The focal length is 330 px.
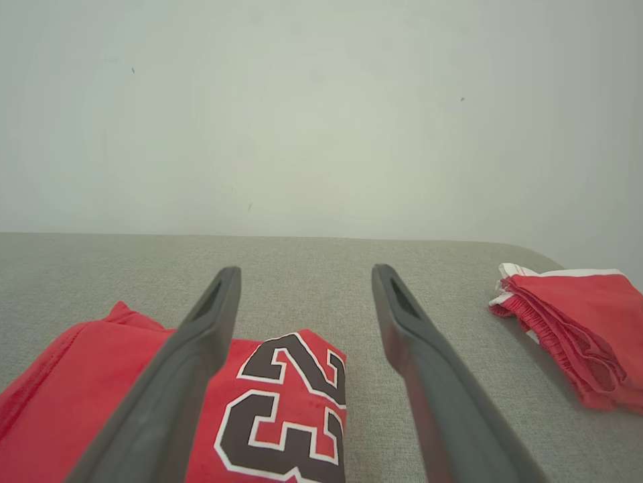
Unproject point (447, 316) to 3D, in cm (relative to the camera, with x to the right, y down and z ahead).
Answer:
(12.1, 7.2, 31.3)

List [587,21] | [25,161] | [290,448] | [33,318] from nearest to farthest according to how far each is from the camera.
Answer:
[290,448] → [33,318] → [587,21] → [25,161]

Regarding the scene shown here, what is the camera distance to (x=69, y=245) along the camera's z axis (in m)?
0.45

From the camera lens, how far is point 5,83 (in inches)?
22.81

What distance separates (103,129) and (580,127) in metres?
0.85

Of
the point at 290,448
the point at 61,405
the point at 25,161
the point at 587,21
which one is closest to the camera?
the point at 290,448

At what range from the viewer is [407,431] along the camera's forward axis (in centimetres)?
20.6

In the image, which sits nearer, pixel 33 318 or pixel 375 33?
pixel 33 318

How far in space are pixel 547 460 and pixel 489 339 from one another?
107 mm

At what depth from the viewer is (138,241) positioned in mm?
467

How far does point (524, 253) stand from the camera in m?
0.50

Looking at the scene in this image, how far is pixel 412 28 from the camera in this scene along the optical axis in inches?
21.10

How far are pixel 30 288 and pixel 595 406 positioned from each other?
0.52 metres

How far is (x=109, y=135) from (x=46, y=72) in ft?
0.47

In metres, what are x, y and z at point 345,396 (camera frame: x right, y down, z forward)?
(0.016, 0.102, 0.209)

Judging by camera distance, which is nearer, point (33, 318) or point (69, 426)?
point (69, 426)

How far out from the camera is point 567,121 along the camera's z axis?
1.881 feet

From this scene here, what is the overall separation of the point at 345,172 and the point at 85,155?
0.50 meters

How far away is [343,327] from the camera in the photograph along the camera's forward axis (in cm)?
29.3

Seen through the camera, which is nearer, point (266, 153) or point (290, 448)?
point (290, 448)

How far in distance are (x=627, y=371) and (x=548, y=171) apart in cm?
51.0

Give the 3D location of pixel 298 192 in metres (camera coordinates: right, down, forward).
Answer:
(-0.045, -0.093, 0.639)

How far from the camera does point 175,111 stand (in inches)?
23.28
